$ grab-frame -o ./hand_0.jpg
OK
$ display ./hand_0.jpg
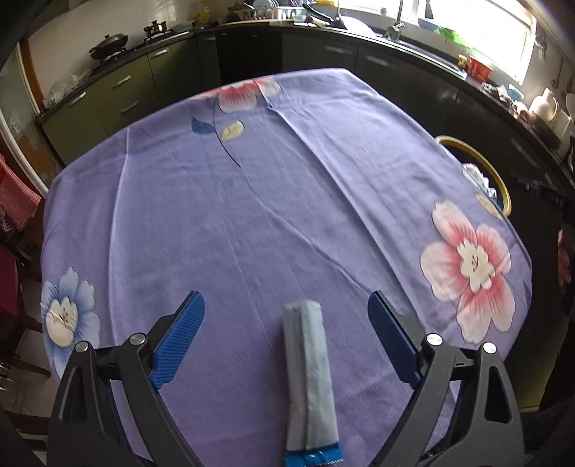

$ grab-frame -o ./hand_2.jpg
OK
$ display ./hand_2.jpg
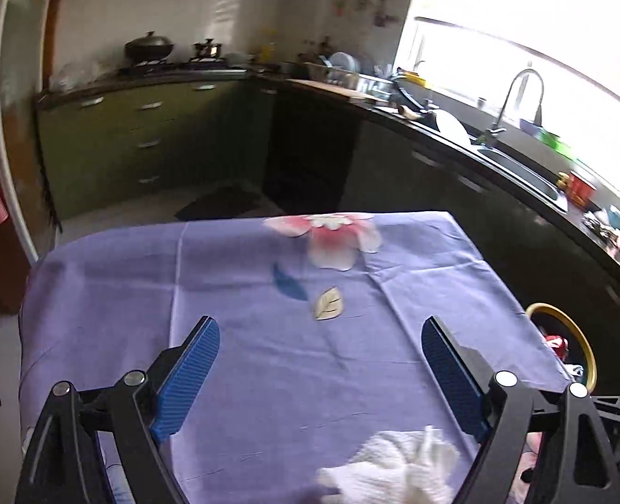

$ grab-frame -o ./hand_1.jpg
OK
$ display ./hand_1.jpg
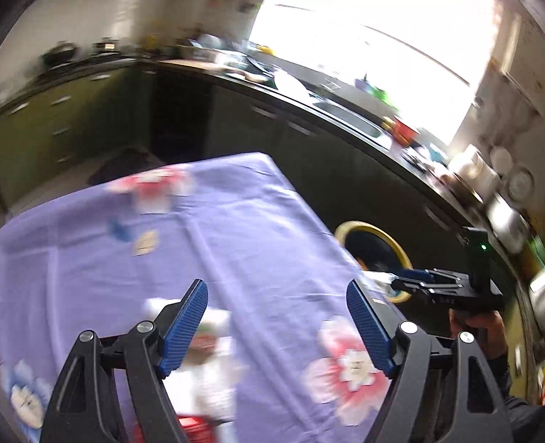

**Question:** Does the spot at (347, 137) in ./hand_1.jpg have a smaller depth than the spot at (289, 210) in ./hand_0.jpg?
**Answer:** no

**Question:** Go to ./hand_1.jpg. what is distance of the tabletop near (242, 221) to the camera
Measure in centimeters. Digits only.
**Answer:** 36.5

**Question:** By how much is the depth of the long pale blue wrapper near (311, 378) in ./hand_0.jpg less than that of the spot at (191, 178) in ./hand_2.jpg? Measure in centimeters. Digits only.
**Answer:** 152.6

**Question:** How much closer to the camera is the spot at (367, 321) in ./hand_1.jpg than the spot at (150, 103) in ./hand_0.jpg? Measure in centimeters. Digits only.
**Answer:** 110.0

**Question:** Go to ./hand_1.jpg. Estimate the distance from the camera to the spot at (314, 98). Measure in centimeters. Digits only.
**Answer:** 102.3

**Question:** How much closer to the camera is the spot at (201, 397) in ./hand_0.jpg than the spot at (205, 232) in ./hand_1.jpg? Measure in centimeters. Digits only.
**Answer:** 20.6

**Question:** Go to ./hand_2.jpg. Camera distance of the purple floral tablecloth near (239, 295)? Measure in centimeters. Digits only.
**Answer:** 29.5

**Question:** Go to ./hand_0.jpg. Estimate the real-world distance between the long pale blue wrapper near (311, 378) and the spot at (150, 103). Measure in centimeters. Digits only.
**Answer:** 180.2

